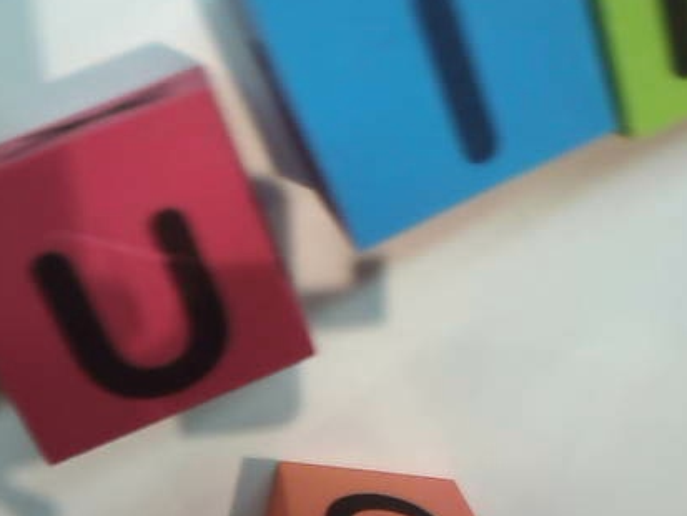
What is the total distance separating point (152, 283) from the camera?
0.12 metres

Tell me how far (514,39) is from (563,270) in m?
0.09

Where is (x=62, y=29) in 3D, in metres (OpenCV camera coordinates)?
(-0.057, -0.047, 0.153)

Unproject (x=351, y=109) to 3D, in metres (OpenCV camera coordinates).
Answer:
(0.001, -0.023, 0.119)

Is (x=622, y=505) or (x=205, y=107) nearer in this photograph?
(x=205, y=107)

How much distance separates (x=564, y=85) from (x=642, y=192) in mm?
78

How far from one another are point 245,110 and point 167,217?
0.179ft

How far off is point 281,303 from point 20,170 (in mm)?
45

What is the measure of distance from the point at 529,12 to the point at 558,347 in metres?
0.11

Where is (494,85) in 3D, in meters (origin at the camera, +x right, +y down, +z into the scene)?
(0.024, -0.028, 0.122)

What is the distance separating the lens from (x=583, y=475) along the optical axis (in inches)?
8.50

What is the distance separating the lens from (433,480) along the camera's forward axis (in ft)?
0.67

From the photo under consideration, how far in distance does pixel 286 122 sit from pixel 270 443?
8.2 cm

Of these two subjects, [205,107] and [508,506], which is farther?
[508,506]

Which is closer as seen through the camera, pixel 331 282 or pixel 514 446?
pixel 331 282

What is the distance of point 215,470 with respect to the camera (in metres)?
0.19

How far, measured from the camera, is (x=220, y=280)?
0.12m

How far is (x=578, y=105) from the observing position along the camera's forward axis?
0.415ft

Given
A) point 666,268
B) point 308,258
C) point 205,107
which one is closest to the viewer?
point 205,107

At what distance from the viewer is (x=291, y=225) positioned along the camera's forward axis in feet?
0.58

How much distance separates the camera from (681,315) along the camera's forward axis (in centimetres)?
20.5

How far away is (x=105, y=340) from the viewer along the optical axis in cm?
12.3

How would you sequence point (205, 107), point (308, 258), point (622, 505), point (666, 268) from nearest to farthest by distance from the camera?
point (205, 107) → point (308, 258) → point (666, 268) → point (622, 505)
